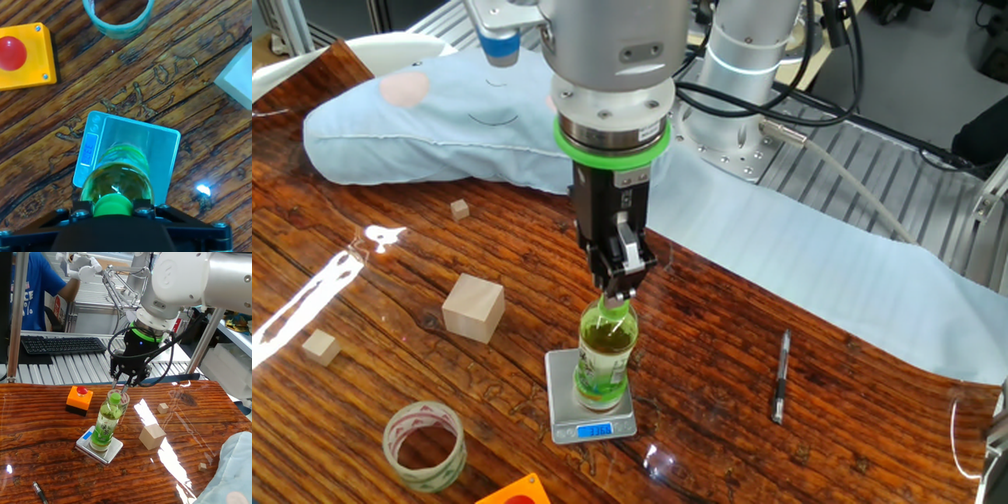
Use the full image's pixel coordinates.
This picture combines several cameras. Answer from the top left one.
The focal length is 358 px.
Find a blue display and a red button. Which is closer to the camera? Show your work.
Blue display: at (88, 151), depth: about 48.0 cm
Red button: at (17, 56), depth: about 41.2 cm
Compare the depths: 41.2 < 48.0
Closer: red button
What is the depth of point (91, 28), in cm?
48.5
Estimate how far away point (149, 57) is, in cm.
48.2
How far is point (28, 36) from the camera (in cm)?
42.8
